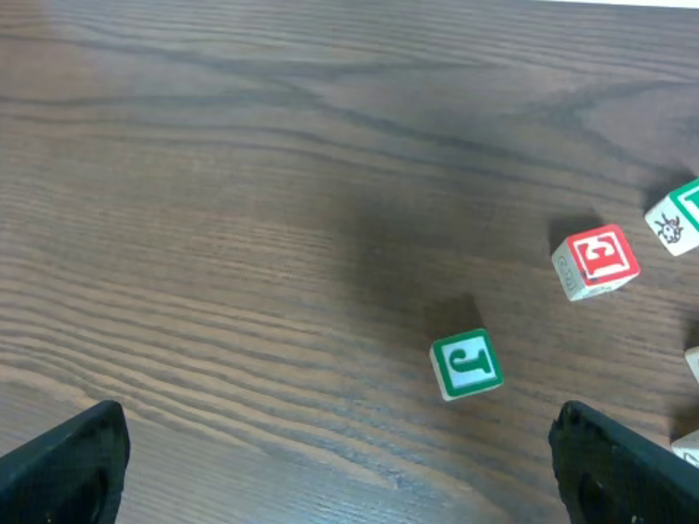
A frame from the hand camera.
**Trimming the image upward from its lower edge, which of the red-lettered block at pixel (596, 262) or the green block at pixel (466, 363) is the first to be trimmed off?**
The green block

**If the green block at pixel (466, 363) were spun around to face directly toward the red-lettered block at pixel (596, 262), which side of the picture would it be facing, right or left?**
Right

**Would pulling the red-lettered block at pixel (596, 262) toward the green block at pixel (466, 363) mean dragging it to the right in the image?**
No

